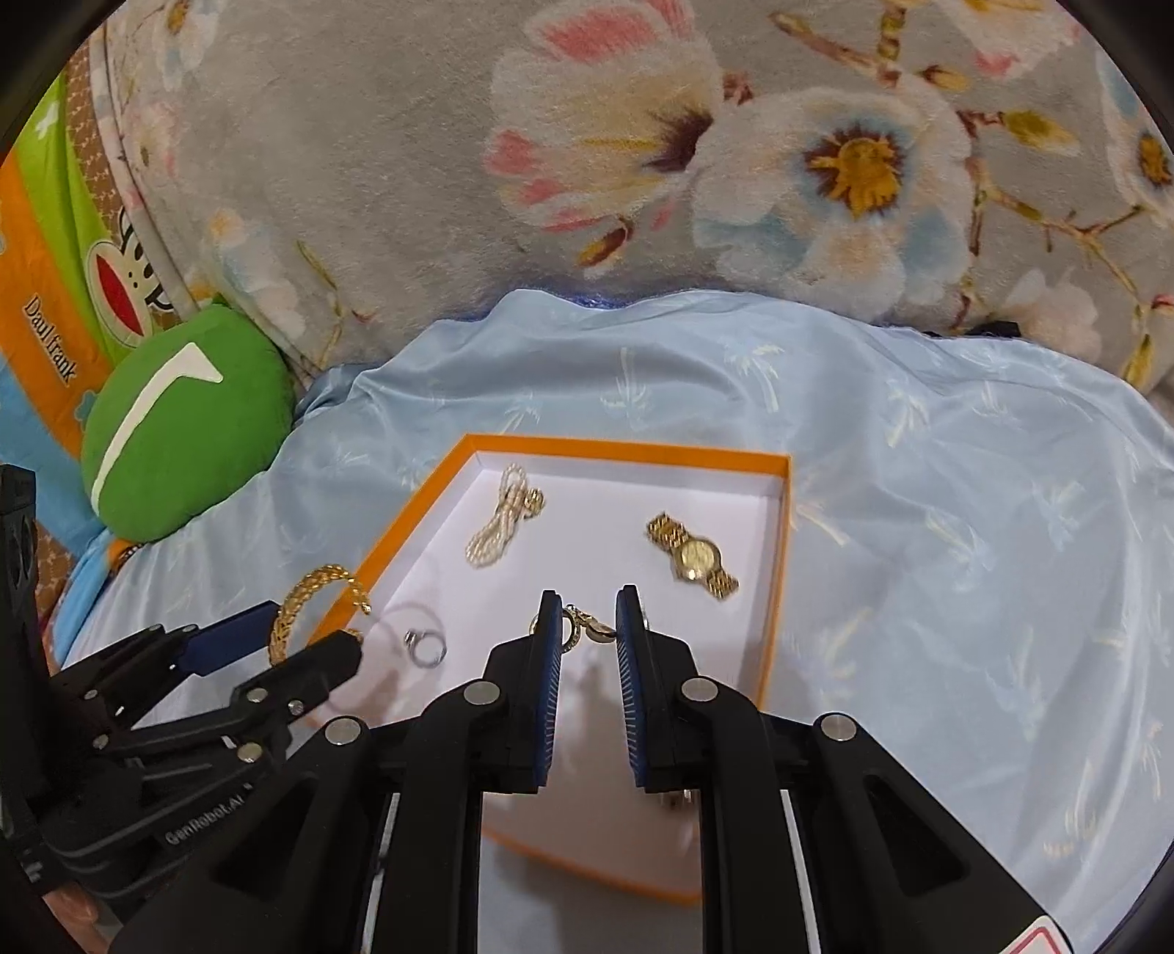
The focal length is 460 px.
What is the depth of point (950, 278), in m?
0.239
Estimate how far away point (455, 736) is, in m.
0.064
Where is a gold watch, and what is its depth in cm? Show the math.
Position in the image: (695, 555)
Opposite edges: (672, 569), (712, 542)
Span in pixels = sqrt((712 - 672)^2 + (569 - 542)^2) = 48 px
Real span ≈ 2.4 cm
Distance from the camera = focal length * real span / span in pixels = 460 * 2.4 / 48 = 23.0 cm
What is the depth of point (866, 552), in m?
0.191
